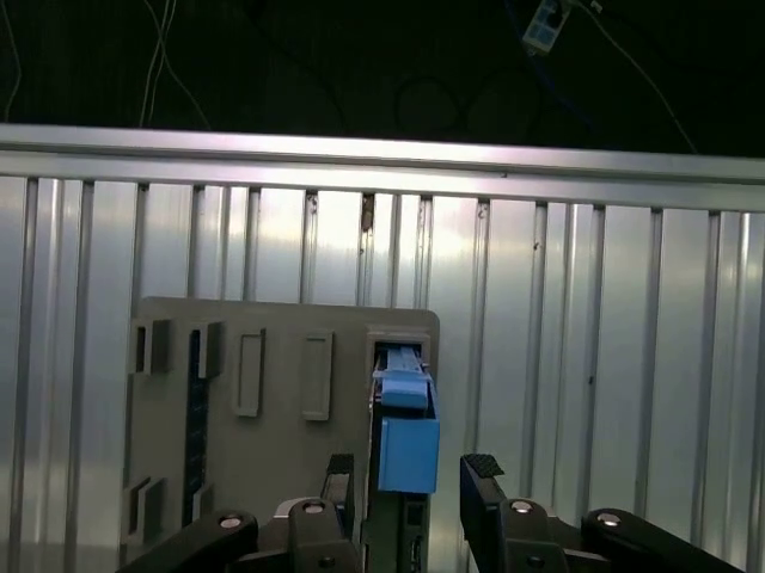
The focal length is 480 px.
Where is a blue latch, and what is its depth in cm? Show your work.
Pixel: (410, 432)
Endpoints: (382, 421), (439, 419)
Size in pixels = √((439 - 382)² + (421 - 419)²) = 57 px
Actual size ≈ 2.0 cm
Depth = focal length × actual size / size in pixels = 480 × 2.0 / 57 = 16.8 cm
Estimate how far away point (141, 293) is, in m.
0.334
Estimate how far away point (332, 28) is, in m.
1.175
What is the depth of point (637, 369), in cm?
32.6
